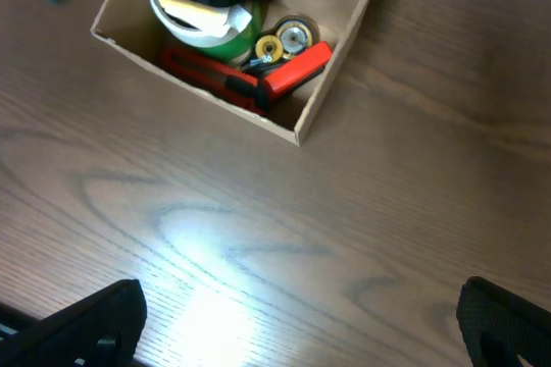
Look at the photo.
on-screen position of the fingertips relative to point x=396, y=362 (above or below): above
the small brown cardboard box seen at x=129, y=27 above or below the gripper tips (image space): above
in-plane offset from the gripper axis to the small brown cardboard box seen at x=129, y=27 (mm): 158 to the left and 76 up
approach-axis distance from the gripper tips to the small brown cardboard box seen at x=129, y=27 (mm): 261
